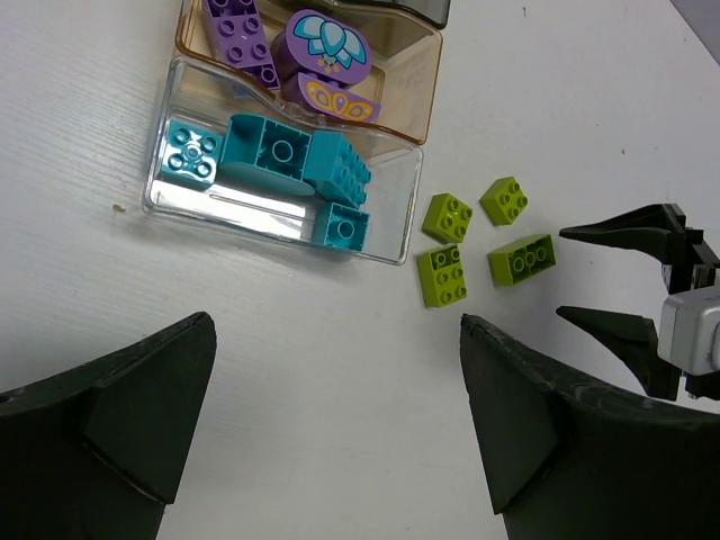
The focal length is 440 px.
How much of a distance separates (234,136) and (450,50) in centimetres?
22.6

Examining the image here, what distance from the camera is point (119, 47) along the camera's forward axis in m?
0.26

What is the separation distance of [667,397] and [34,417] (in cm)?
36.9

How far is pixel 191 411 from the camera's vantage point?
0.423 ft

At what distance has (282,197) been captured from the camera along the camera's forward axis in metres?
0.31

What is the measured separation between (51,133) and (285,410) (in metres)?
0.23

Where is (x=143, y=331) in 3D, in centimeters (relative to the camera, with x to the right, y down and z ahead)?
(-13.0, 3.6, 27.5)

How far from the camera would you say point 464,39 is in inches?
15.40

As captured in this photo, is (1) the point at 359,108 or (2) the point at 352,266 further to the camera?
(2) the point at 352,266

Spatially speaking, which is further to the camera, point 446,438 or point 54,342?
point 446,438

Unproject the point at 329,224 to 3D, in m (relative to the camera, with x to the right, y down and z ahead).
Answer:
(-0.016, -0.035, 0.314)

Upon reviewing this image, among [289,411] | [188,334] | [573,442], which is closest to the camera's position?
[573,442]

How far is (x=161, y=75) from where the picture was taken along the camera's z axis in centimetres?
27.5

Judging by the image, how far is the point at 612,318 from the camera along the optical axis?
37.8cm

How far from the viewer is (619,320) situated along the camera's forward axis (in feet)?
1.23

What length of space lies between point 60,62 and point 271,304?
191 millimetres

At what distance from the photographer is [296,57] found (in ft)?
0.92

